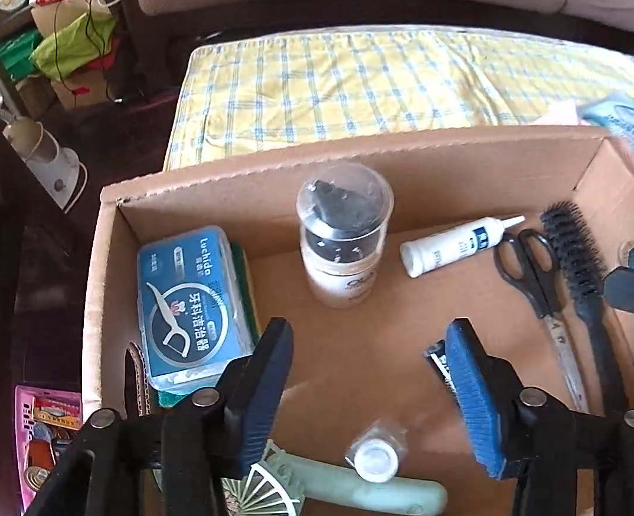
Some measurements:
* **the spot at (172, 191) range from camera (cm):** 19.2
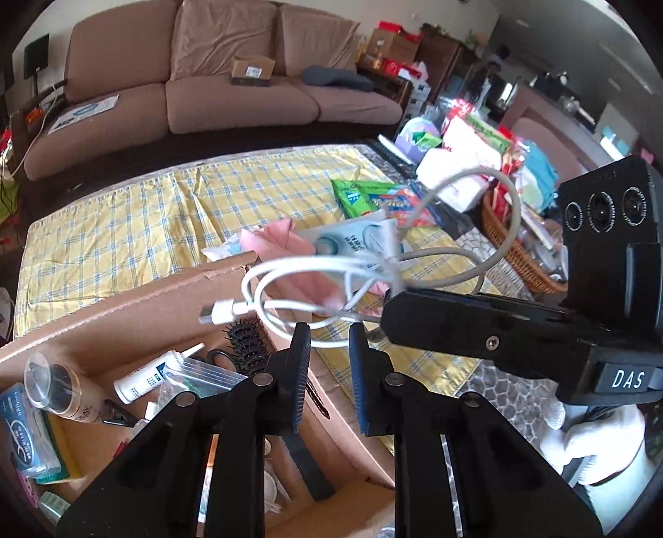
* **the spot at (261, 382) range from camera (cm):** 7.5
